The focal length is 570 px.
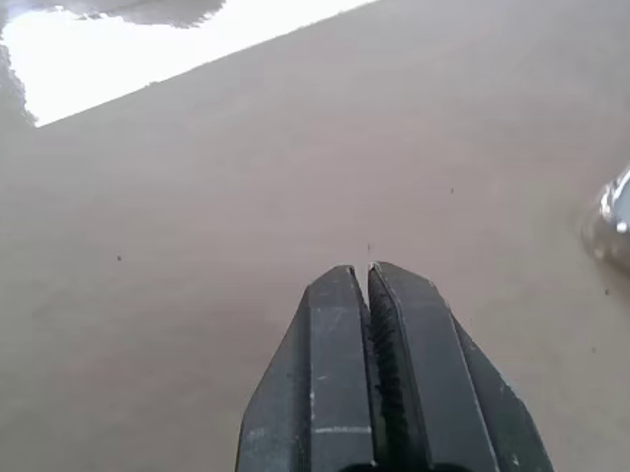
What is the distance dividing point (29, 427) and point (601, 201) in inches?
5.45

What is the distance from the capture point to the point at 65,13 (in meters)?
0.168

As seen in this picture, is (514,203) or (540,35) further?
(540,35)

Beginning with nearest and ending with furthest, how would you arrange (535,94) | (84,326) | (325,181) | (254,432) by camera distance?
1. (254,432)
2. (84,326)
3. (325,181)
4. (535,94)

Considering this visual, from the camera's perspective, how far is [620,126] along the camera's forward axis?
0.547ft

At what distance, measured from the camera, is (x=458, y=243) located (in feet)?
0.414

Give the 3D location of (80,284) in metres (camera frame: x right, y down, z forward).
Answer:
(-0.046, 0.010, 0.110)

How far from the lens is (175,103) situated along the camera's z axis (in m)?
0.146

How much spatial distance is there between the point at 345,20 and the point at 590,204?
0.094m

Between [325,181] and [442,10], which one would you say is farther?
[442,10]

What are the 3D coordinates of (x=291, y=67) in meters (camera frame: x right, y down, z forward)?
(-0.007, -0.048, 0.163)

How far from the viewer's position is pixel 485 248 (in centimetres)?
12.8

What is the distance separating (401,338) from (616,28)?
18.2cm

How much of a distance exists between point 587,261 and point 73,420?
0.115m

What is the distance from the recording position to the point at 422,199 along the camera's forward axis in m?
0.135

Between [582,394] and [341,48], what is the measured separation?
0.117 m

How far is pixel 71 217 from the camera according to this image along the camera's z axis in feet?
0.389

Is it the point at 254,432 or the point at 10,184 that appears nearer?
the point at 254,432

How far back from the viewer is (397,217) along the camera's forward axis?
0.419 ft

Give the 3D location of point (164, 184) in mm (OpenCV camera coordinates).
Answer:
(-33, -11, 126)

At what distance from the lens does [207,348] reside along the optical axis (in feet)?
0.315

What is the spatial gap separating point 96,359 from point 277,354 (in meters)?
0.032

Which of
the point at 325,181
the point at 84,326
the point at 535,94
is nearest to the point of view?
the point at 84,326
